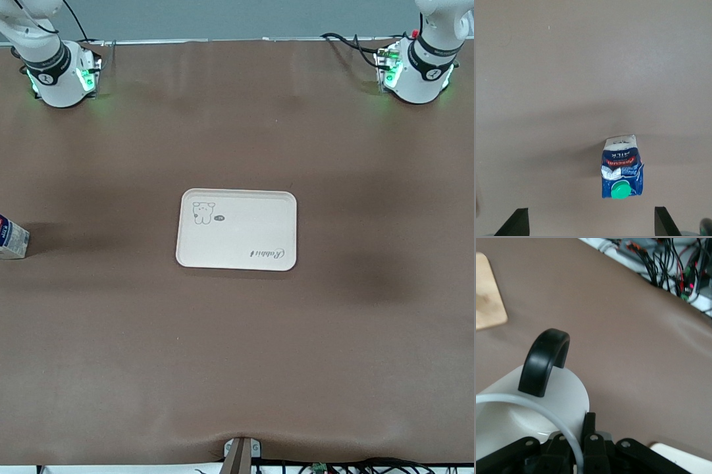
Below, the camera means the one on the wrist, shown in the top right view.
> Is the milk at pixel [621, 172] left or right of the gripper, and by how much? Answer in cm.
3.8 centimetres to the right
